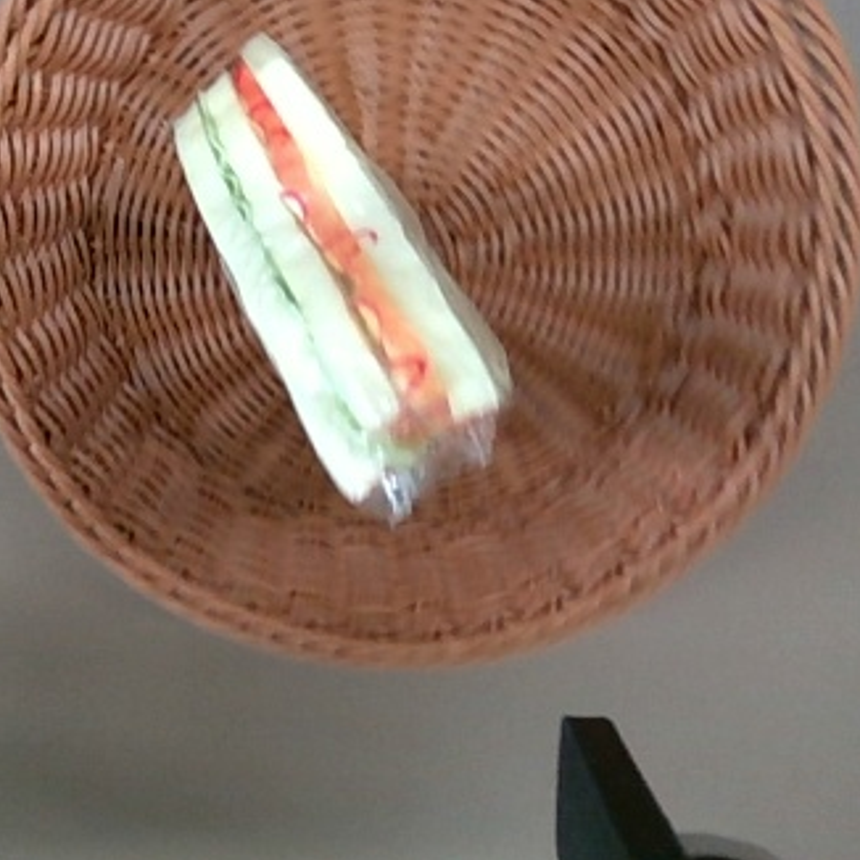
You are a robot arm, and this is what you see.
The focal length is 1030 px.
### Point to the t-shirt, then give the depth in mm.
Not in frame

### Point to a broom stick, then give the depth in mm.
Not visible

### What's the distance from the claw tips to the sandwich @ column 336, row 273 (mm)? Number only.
150

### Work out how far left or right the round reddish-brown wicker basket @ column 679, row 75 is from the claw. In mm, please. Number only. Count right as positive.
127

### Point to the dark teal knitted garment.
Not found

